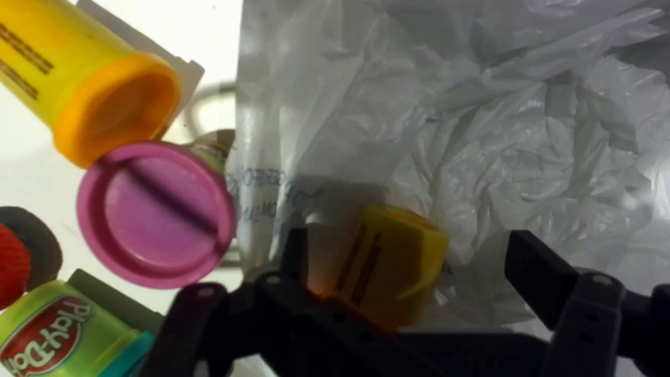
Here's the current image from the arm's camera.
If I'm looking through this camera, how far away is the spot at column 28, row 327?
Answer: 15.8 centimeters
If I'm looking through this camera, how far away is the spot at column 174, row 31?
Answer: 16.2 centimeters
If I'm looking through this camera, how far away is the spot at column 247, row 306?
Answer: 11.1 centimeters
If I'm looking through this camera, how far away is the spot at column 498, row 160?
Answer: 16.3 centimeters
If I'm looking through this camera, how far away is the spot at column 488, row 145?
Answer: 16.2 centimeters
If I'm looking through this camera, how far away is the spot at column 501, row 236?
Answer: 16.6 centimeters
